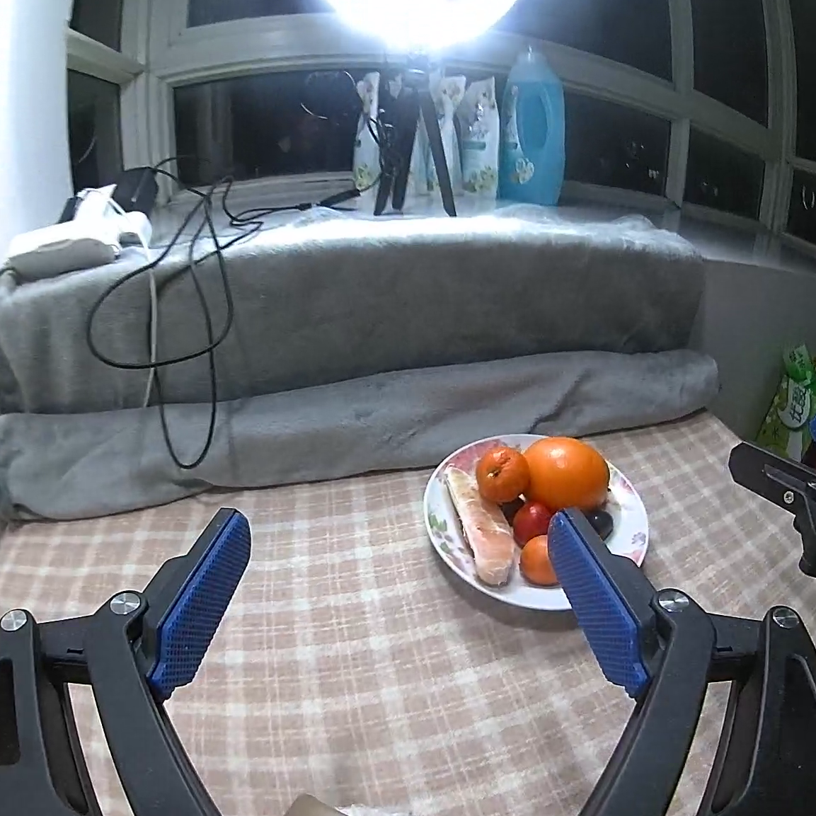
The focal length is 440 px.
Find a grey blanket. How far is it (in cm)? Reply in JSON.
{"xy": [59, 466], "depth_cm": 31.7}
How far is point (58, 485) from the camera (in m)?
0.313
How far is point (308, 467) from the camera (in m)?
0.375
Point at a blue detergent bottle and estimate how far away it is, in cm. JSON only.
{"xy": [531, 165], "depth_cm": 63.3}
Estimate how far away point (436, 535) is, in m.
0.293
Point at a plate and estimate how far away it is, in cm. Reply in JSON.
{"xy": [629, 517], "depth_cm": 30.3}
